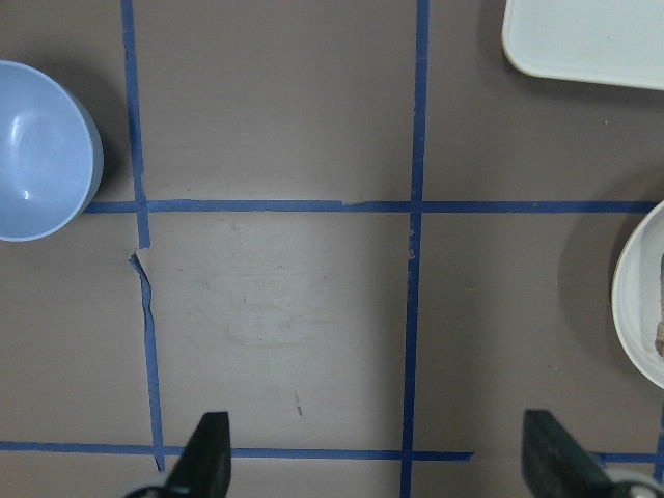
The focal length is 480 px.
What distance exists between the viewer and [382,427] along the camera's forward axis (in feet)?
1.495

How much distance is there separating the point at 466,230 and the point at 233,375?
0.250 metres

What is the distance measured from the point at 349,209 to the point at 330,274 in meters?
0.061

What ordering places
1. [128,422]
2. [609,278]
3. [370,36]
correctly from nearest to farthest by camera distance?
1. [370,36]
2. [609,278]
3. [128,422]

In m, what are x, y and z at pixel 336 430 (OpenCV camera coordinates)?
(0.002, 0.170, 0.457)

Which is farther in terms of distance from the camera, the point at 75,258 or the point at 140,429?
the point at 140,429

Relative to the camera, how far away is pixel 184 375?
451 millimetres

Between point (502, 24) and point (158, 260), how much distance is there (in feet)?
1.157

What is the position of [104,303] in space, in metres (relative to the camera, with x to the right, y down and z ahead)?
(-0.211, 0.048, 0.440)

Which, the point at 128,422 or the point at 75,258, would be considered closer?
the point at 75,258

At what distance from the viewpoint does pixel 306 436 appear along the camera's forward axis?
0.459 metres

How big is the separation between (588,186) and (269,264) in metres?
0.283

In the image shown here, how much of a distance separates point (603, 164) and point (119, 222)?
42.0cm

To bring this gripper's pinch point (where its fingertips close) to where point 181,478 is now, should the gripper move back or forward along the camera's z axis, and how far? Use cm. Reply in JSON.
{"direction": "back", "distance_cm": 4.9}

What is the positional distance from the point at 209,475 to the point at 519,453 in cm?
41.5

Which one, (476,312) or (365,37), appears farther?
(476,312)

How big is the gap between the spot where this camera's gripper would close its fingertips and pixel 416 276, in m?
0.276

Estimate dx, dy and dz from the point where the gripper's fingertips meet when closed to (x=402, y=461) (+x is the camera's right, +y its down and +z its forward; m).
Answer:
(0.052, 0.144, 0.301)

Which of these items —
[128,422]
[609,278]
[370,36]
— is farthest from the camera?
[128,422]

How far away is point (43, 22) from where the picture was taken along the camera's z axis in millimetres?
396

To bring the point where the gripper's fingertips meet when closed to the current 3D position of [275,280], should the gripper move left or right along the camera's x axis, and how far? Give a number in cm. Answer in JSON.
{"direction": "left", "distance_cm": 6.6}

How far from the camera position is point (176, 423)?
461mm

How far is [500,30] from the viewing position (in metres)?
0.387

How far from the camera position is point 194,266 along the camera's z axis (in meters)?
0.431

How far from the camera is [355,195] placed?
41.5 cm

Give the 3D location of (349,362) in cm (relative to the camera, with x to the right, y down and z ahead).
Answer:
(1.3, 10.3, 44.4)

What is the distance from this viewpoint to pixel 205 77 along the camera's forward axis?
401 mm
